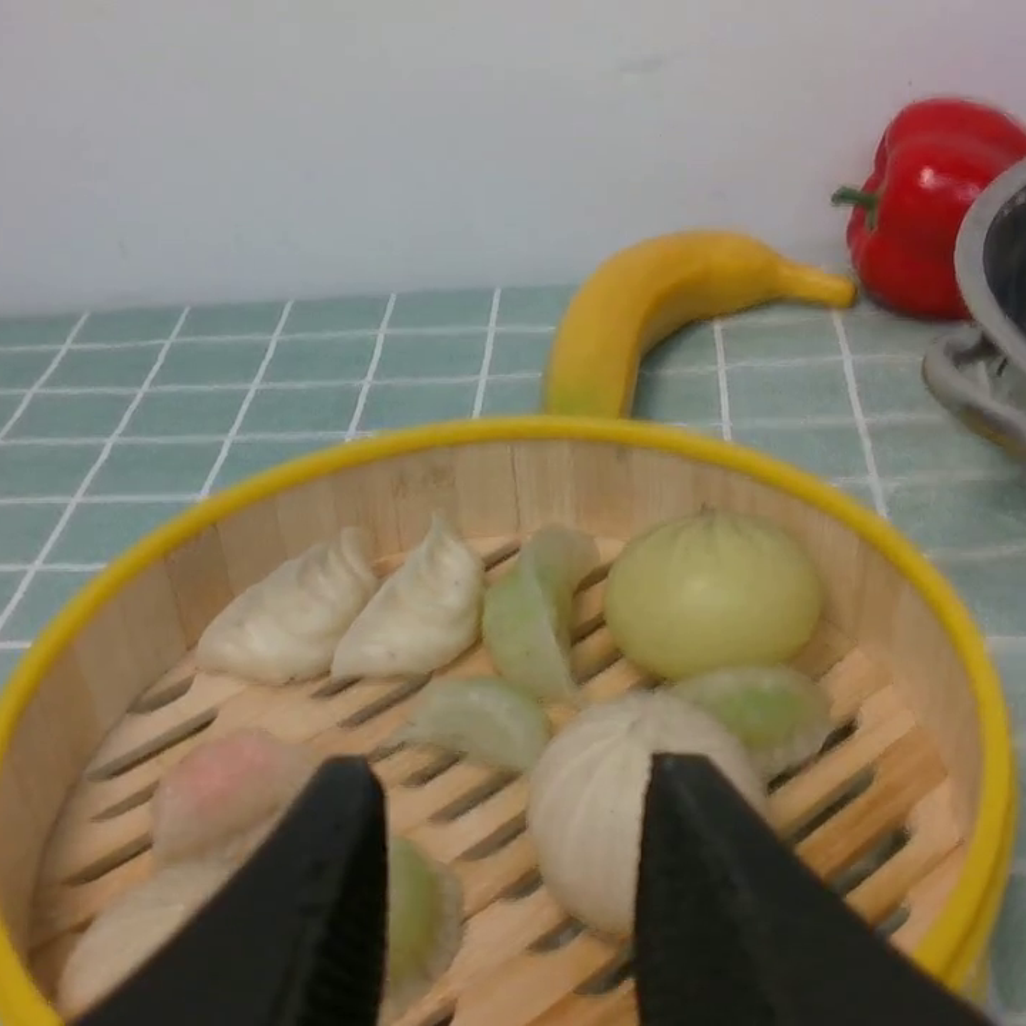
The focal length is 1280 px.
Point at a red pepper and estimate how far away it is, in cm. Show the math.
Location: (954, 140)
Edge pixels: (879, 304), (968, 100)
Apparent size = √((968 − 879)² + (304 − 100)²) = 223 px
True size ≈ 8.1 cm
Depth = focal length × true size / apparent size = 1280 × 8.1 / 223 = 46.5 cm
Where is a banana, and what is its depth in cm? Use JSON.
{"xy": [687, 275], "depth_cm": 49.8}
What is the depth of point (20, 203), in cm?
54.1
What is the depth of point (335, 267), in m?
0.56
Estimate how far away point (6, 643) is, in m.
0.39
